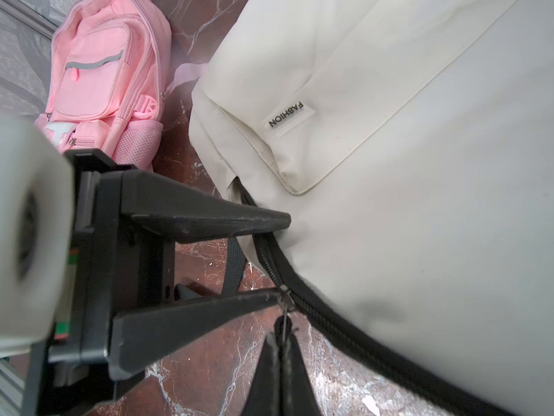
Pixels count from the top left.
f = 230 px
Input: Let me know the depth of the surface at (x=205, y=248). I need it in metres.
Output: The camera is 0.296 metres from the surface at (x=205, y=248).
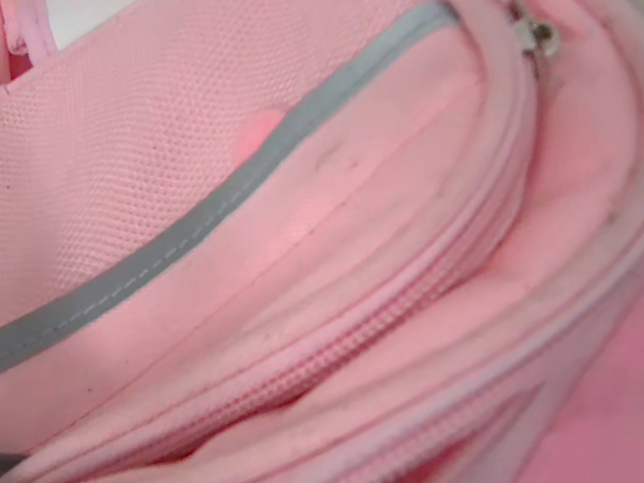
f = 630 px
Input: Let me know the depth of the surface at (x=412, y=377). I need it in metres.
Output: The camera is 0.090 metres from the surface at (x=412, y=377).
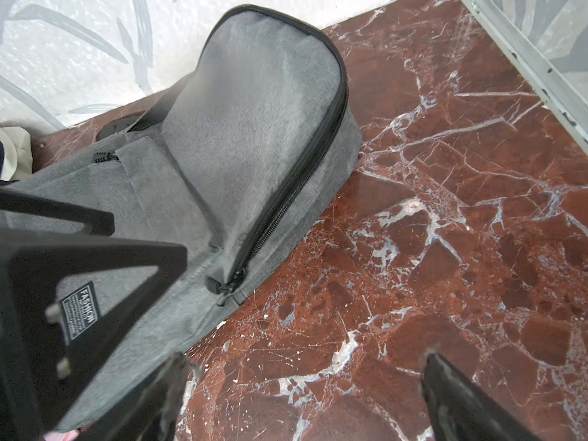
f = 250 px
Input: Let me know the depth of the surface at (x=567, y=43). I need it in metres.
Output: The camera is 0.310 metres from the surface at (x=567, y=43).
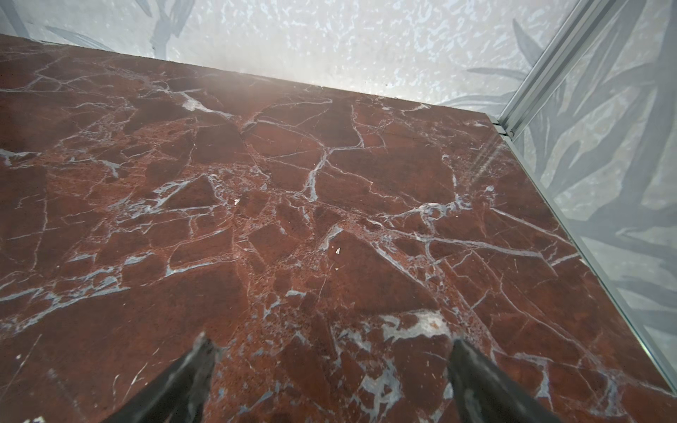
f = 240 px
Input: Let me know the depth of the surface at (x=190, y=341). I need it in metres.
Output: The camera is 0.150 metres from the surface at (x=190, y=341).
